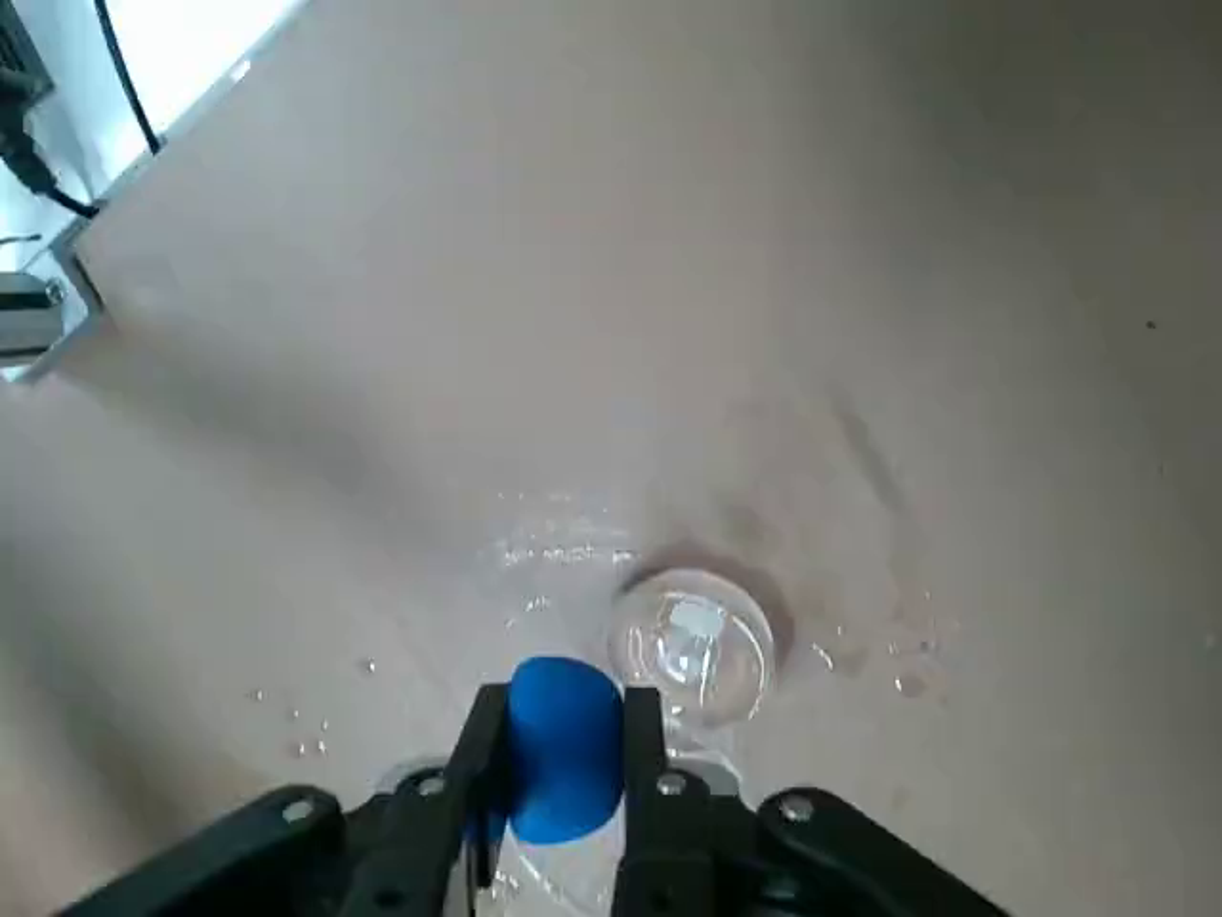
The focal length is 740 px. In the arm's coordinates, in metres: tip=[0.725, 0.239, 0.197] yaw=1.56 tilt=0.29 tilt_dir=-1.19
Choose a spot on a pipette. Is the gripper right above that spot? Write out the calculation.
Pipette: at (560, 751)
Spot straight below the gripper: (573, 720)
Error right in the picture: about 0.006 m
Error up in the picture: about 0.009 m, after correcting for the viewing angle (in raw pixels, the point is below the landing spot)
Picture right, in the arm's axes = (cos(yaw), sin(yaw)) = (cos(1.56), sin(1.56)) = (0.011, 1.000)
Picture up, in the arm's axes = (-sin(yaw), cos(yaw)) = (-1.000, 0.011)
Move = error right * picture right + error up * picture up = 0.006 * (0.011, 1.000) + 0.009 * (-1.000, 0.011) = (-0.009, 0.006) m
Target = tip + move = (0.725, 0.239) + (-0.009, 0.006) = (0.716, 0.245) m
Length of the move = sqrt((-0.009)^2 + 0.006^2) = 0.011 m
Lined up (within 0.02 m)? 0.011 < 0.02, so yes
